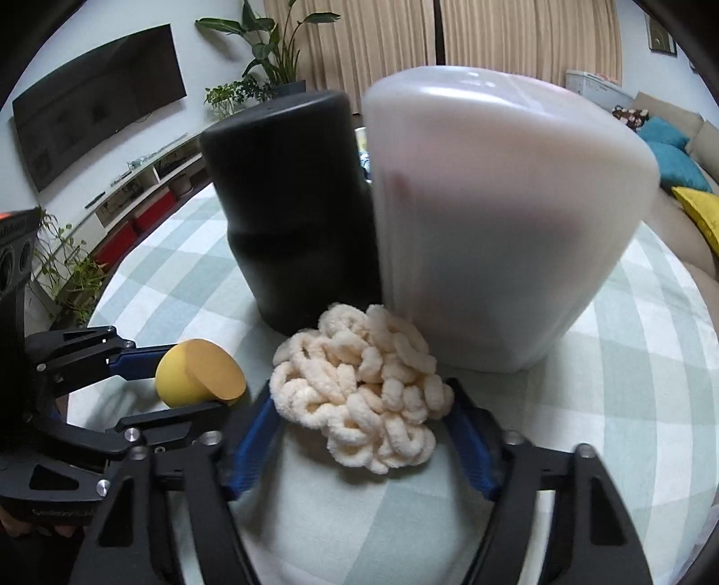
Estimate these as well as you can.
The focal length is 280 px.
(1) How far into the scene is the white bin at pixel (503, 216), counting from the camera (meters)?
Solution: 0.06 meters
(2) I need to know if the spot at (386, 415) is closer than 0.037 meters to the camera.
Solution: nope
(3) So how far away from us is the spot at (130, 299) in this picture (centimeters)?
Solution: 20 centimeters
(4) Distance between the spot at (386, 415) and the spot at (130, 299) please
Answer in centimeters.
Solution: 26 centimeters
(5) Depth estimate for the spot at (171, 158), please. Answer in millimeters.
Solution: 1410 millimeters
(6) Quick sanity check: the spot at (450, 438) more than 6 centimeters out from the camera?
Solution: yep
